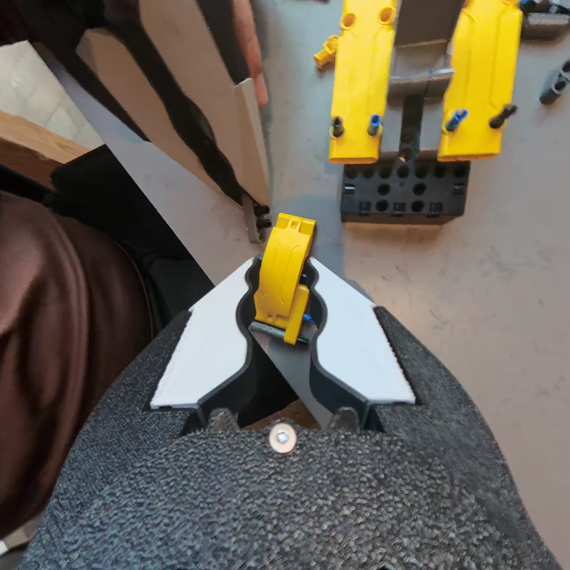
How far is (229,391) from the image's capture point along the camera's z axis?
0.219ft

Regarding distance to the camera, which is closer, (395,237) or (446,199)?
(446,199)

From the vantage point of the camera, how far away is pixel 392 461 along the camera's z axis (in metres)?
0.048

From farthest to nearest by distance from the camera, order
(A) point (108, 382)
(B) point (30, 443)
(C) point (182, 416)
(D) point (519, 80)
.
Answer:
(A) point (108, 382) → (B) point (30, 443) → (D) point (519, 80) → (C) point (182, 416)

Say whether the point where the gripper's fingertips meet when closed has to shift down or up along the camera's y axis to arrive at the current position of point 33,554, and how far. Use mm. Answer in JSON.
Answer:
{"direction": "down", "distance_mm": 59}

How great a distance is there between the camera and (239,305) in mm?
96

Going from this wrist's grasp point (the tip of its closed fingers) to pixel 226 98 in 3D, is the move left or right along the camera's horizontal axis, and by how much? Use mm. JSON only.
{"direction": "left", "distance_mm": 25}

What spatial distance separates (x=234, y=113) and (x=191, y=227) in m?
0.089

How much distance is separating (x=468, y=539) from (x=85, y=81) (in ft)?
0.655

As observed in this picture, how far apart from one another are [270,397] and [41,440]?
20.6 centimetres

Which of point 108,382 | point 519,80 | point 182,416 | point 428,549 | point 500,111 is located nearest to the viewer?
point 428,549

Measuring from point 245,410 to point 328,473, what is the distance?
262 mm

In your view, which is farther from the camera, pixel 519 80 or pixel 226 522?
pixel 519 80

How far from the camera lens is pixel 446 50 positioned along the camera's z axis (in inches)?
3.96

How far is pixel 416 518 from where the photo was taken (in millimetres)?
41

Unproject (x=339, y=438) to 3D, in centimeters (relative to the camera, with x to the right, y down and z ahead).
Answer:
(1.2, 3.3, 5.2)

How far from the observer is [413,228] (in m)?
0.139

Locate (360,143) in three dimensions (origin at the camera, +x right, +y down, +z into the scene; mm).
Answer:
(36, -67, 113)

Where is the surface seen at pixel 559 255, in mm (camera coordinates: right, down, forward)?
(141, -15, 123)

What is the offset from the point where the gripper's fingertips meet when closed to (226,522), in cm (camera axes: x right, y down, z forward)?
(-0.9, 5.4, -11.2)

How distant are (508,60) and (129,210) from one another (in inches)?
14.63

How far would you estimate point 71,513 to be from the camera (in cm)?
4.4

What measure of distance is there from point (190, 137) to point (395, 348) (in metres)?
0.137

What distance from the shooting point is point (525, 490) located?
133 mm

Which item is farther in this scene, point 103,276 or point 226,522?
point 103,276

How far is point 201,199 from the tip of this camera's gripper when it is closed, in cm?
7.7

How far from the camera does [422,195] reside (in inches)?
4.57
